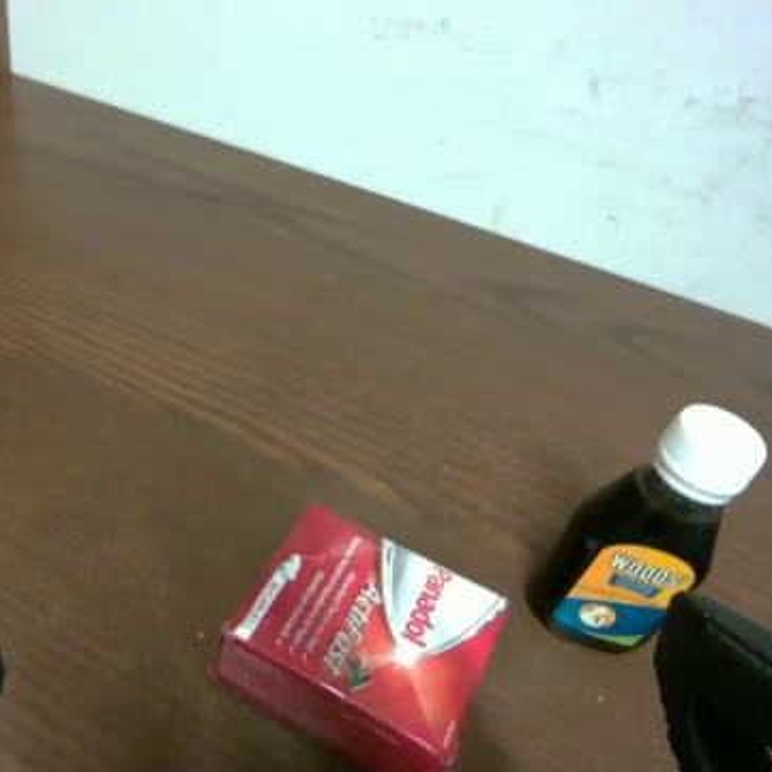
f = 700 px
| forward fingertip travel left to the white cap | 0.127 meters |
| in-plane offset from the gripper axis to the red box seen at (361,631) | right 0.018 meters and down 0.110 meters |
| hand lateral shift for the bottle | right 0.120 meters |
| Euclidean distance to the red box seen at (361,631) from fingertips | 0.156 meters |
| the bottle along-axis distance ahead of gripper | 0.133 meters |
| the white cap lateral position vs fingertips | right 0.133 meters |
